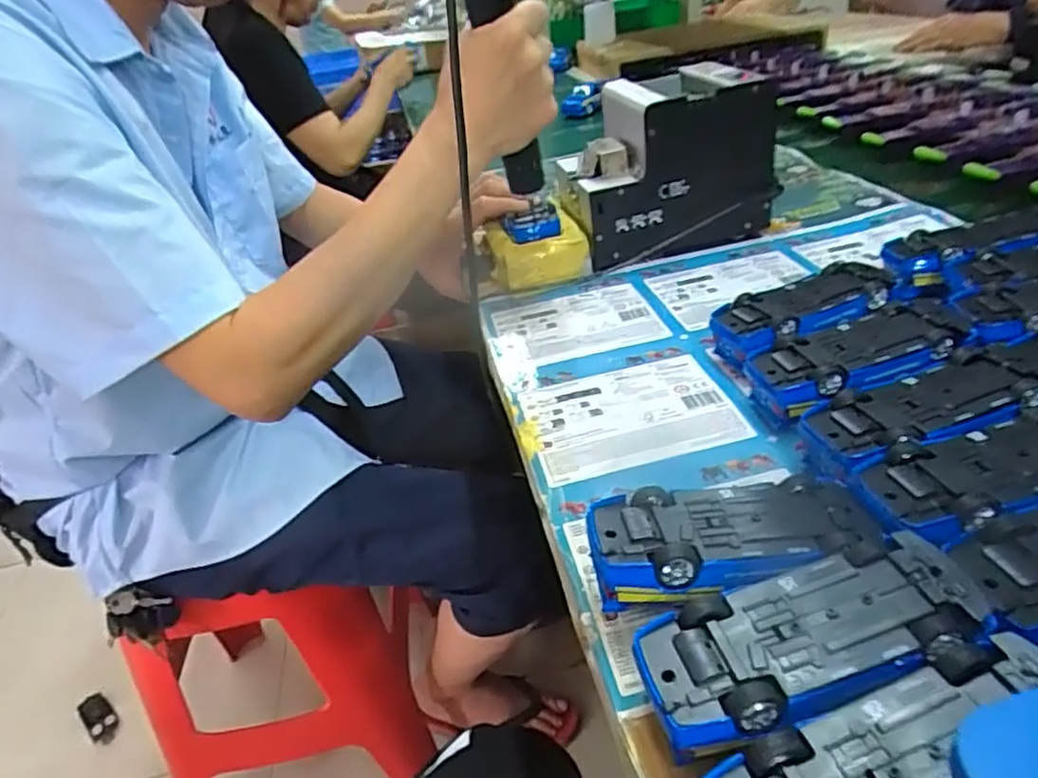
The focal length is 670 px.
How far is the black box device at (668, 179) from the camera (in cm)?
66.6
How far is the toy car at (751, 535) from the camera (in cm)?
31.6
